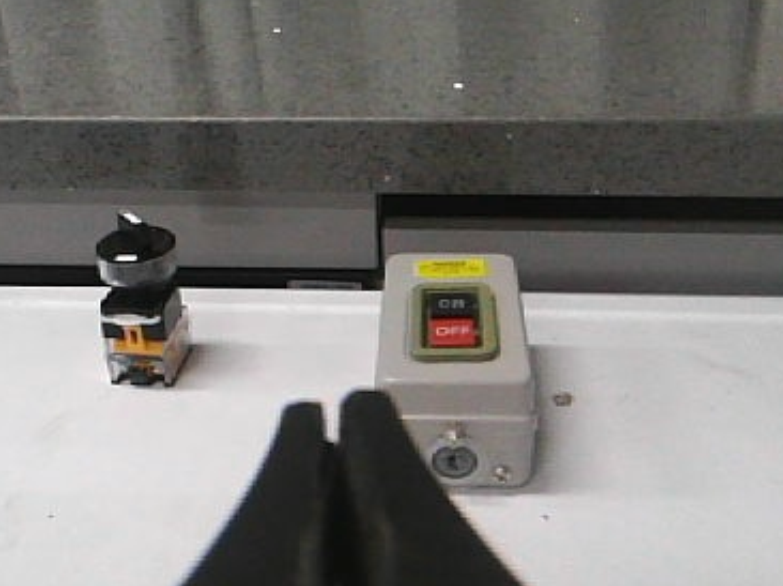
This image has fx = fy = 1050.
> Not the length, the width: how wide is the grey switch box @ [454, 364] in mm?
56 millimetres
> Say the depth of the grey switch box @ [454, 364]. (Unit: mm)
388 millimetres
